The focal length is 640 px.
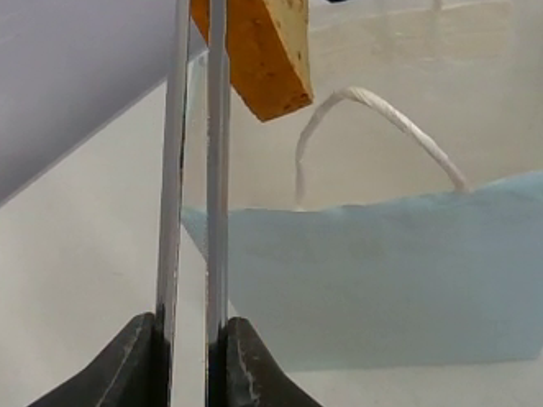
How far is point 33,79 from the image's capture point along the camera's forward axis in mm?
684

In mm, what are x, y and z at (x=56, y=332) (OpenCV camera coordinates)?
(-210, 125, 605)

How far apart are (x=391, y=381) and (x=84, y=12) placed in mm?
480

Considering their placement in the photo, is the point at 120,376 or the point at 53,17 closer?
the point at 120,376

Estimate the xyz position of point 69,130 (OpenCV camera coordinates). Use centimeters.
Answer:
(-23.9, -8.6, 75.3)

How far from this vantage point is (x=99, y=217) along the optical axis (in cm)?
66.9

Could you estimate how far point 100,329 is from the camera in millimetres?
598

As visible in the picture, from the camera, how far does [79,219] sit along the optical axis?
67.3 centimetres

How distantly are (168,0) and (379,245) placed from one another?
19.97 inches

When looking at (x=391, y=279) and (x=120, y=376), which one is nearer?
(x=120, y=376)

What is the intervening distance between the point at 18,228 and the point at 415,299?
1.507 ft

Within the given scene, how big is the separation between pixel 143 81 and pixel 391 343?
46.6 cm

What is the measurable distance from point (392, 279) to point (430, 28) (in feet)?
0.482

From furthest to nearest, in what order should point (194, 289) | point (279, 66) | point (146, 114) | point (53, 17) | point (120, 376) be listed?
point (146, 114) > point (53, 17) > point (194, 289) > point (279, 66) > point (120, 376)

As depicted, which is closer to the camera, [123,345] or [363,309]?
[123,345]

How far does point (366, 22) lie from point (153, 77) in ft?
1.496

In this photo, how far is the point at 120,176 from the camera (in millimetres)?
693

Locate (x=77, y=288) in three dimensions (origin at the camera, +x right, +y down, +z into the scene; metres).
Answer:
(-0.194, 0.084, 0.627)

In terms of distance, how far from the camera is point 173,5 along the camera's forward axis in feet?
2.463

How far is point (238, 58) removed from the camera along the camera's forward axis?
23.5 centimetres

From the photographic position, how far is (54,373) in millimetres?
581

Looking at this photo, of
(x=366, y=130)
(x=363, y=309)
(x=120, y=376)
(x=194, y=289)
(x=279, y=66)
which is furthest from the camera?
(x=194, y=289)

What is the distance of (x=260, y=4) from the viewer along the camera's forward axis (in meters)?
0.212
